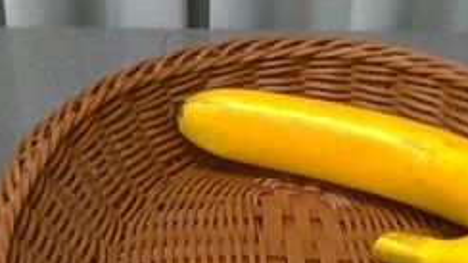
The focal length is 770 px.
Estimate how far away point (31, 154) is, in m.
0.33
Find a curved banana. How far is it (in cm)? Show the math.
Position in the image: (411, 162)
Edges: (355, 187), (378, 111)
Apparent size = sqrt((378 - 355)**2 + (187 - 111)**2) = 79 px
Actual size ~ 3.9 cm
Distance = focal length * actual size / apparent size = 770 * 3.9 / 79 = 38.0 cm
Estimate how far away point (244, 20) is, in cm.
66.5
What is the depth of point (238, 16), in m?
0.66
